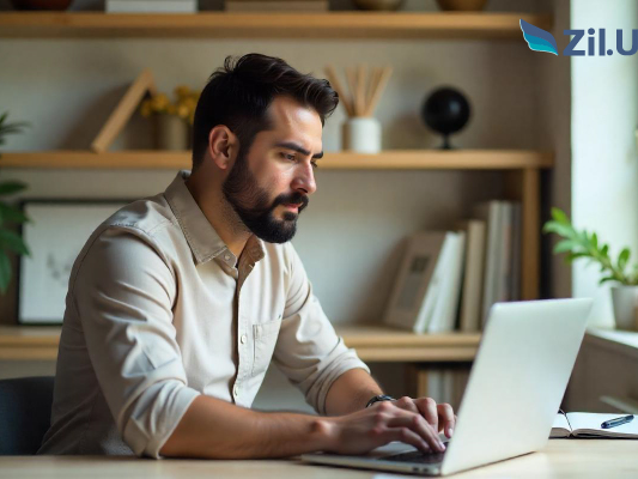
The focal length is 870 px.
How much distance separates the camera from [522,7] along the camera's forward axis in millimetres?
2947

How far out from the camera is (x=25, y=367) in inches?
113

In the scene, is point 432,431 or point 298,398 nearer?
point 432,431

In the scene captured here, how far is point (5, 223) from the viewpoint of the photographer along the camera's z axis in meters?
2.91

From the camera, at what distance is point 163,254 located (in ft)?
5.15

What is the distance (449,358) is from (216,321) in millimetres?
1111

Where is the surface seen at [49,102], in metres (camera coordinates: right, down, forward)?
(-0.90, -0.46, 2.91)

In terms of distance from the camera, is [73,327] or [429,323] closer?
[73,327]

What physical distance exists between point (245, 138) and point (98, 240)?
1.24 feet

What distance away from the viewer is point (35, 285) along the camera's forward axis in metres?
2.85

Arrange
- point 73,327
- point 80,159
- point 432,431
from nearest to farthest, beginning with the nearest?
point 432,431 → point 73,327 → point 80,159

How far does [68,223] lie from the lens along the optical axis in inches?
113

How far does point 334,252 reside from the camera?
2969 millimetres

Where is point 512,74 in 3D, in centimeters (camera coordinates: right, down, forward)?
(66, -56, 298)

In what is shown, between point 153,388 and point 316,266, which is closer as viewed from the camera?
point 153,388

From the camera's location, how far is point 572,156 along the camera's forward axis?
2595 mm

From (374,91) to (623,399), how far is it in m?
1.22

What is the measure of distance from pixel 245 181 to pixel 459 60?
1.46m

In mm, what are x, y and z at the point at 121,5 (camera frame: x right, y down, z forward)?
(-609, -722, 2682)

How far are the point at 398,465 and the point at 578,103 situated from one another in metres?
1.69

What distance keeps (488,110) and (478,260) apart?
558mm

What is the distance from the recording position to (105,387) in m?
1.38

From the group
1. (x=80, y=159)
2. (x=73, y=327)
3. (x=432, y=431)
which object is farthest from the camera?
(x=80, y=159)
